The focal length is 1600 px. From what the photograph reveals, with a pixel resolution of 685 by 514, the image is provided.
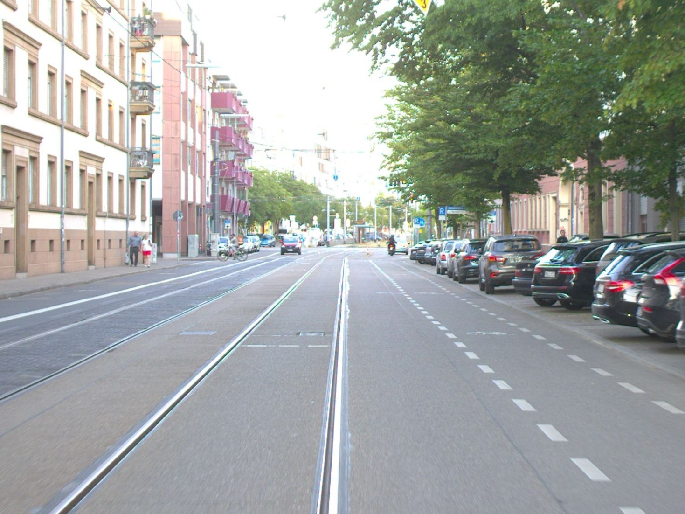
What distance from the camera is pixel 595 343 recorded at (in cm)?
2238

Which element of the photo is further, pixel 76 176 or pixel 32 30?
pixel 76 176

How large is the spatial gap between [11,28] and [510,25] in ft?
65.6

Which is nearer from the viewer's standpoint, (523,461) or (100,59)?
(523,461)

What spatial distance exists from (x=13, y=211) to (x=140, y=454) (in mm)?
39304

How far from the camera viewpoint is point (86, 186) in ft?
204

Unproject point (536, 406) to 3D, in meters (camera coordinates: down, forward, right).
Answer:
(1.32, 14.25, 1.73)

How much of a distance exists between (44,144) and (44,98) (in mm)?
2140

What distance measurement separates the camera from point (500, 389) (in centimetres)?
1560

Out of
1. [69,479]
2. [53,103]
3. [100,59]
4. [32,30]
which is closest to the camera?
[69,479]

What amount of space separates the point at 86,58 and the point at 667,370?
46252 millimetres

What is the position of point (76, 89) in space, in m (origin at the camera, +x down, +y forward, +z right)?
(-6.20, 59.71, -9.92)

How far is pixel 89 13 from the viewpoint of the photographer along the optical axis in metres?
62.5

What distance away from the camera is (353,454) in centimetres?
1075

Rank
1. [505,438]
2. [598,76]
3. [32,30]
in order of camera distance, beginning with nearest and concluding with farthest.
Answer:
[505,438] < [598,76] < [32,30]

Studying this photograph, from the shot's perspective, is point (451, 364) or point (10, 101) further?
point (10, 101)

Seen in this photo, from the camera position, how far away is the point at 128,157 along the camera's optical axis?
72968mm

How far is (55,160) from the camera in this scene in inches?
2192

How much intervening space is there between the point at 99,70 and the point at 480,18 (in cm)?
3498

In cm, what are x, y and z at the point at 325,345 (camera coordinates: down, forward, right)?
(115, 2089, -22)

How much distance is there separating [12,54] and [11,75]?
64 cm

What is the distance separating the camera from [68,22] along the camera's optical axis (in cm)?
5868

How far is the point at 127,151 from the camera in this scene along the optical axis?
72895 mm
